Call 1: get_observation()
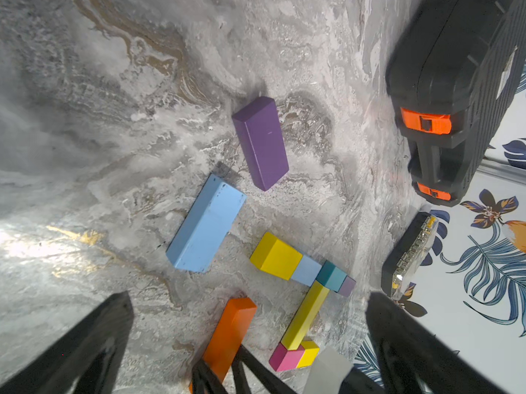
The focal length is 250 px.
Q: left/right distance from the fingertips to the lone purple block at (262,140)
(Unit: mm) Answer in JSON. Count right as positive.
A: {"right_mm": 10}
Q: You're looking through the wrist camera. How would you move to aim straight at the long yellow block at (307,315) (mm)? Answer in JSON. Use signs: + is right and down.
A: {"right_mm": 77, "down_mm": 223}
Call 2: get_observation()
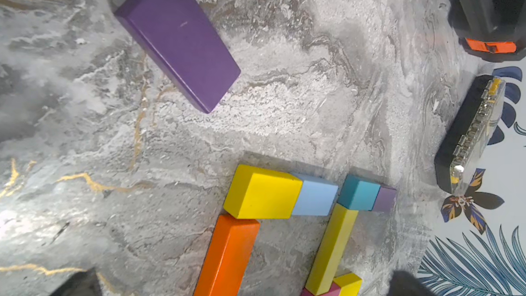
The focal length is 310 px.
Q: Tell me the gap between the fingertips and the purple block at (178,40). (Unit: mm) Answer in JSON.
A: {"result_mm": 95}
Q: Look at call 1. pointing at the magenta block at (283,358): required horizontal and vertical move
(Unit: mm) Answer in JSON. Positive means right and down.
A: {"right_mm": 45, "down_mm": 263}
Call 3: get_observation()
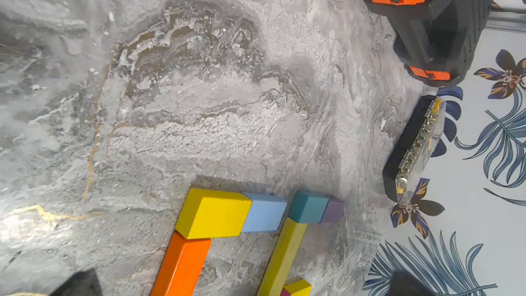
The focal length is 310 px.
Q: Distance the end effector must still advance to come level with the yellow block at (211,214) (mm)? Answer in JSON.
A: {"result_mm": 105}
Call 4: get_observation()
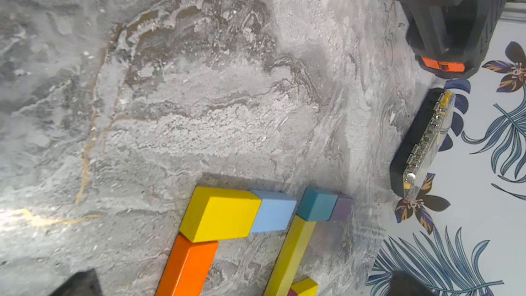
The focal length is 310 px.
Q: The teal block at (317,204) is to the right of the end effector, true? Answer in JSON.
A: {"result": true}
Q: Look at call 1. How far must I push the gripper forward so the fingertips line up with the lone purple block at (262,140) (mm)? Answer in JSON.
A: {"result_mm": 100}
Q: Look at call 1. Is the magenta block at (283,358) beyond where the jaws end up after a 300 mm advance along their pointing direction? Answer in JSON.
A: {"result": false}
